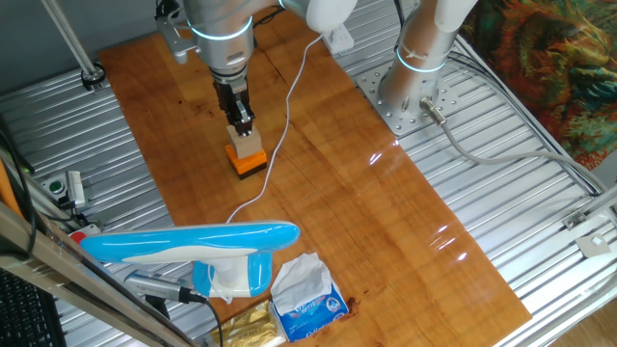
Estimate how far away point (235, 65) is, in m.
0.741
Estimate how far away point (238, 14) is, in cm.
65.6
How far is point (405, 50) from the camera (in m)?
1.061
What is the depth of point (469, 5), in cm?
92.5
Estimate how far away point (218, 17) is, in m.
0.642
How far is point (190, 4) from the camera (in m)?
0.631
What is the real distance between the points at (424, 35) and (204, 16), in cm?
54.2
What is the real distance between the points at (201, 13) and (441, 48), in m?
0.598
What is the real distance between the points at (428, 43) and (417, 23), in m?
0.053
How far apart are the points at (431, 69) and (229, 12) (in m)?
0.603
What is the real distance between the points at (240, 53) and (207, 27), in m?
0.080
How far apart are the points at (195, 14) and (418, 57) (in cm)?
58.6
